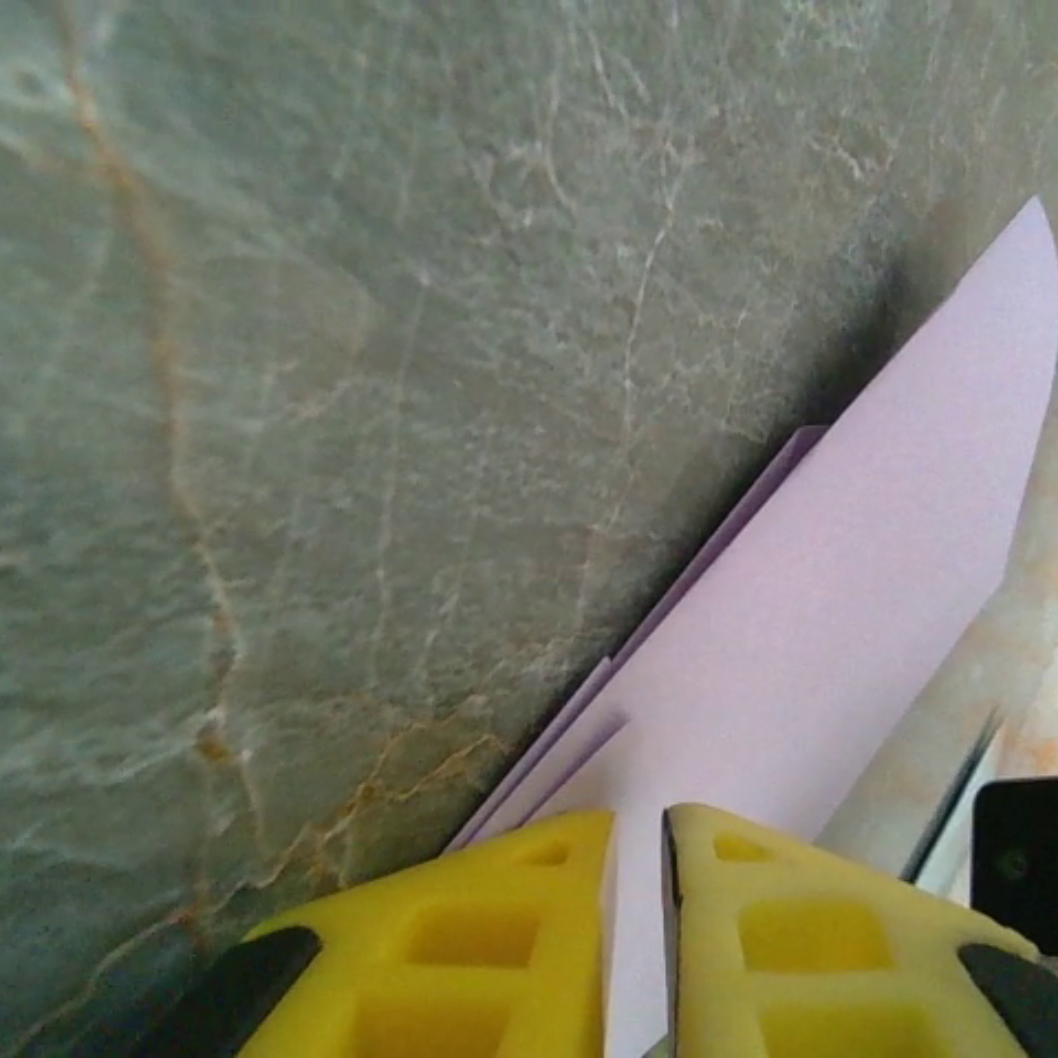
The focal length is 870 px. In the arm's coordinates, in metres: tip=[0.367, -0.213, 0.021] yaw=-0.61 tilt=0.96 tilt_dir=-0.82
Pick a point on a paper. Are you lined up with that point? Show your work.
Paper: at (768, 684)
Going straight down, the gripper lands at: (579, 821)
Gap right in the image ≈ 0.042 m
Gap up in the image ≈ -0.012 m (measured in the arm's xy plane; from this camera angle, the point appears above the landing spot)
Image right, in the arm's axes = (cos(yaw), sin(yaw)) = (cos(-0.61), sin(-0.61)) = (0.820, -0.573)
Image up, in the arm's axes = (-sin(yaw), cos(yaw)) = (0.573, 0.820)
Move = gap right × image right + gap up × image up = 0.042 × (0.820, -0.573) + (-0.012) × (0.573, 0.820) = (0.028, -0.034) m
New position = tip + move = (0.367, -0.213) + (0.028, -0.034) = (0.395, -0.247) m
Distance to move = √(0.028² + (-0.034)²) = 0.044 m
Lined up (within 0.02 m)? 0.044 ≥ 0.02, so no
